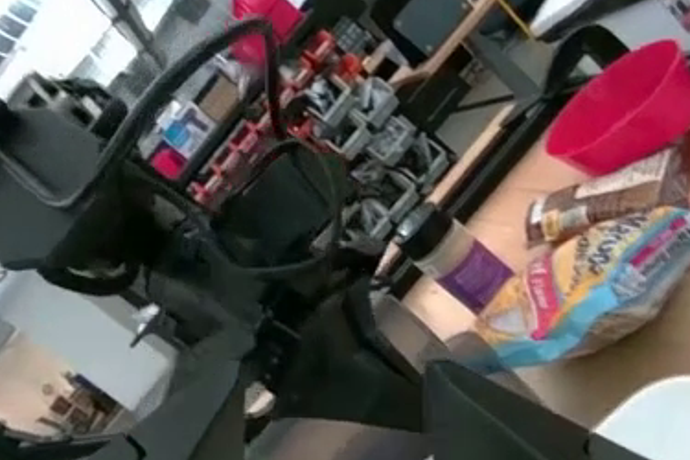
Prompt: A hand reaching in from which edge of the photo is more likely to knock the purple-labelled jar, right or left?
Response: right

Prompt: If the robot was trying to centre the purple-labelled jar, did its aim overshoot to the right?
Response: no

